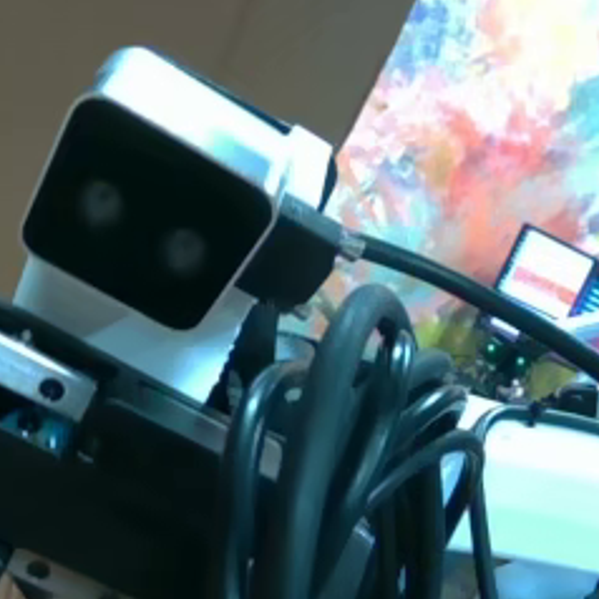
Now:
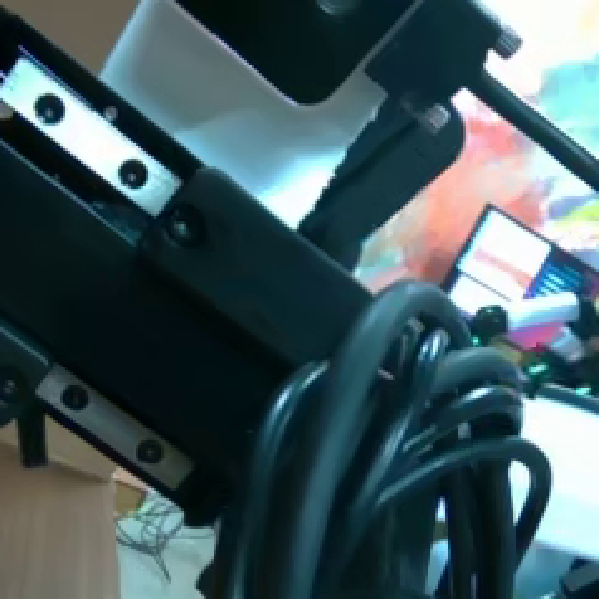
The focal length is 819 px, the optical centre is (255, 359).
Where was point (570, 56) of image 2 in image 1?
[596, 70]
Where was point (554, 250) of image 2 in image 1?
[597, 264]
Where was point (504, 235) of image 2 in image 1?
[544, 253]
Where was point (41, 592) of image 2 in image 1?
out of view
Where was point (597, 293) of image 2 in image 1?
out of view
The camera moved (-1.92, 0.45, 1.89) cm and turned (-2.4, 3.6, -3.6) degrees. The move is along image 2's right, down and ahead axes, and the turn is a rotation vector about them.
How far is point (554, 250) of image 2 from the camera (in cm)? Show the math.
Match in image 1: (597, 264)
Lens distortion: small
With the camera's turn undone = (597, 264) rotated by (2.4, -3.6, 3.6) degrees = (546, 251)
Parallax in x = 546 - 554 = -8 px, too small to triangulate
Depth ~ 264.4 cm
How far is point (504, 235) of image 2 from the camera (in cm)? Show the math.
Match in image 1: (544, 253)
Lens distortion: small
With the camera's turn undone = (544, 253) rotated by (2.4, -3.6, 3.6) degrees = (496, 237)
Parallax in x = 496 - 504 = -8 px, too small to triangulate
Depth ~ 259.6 cm
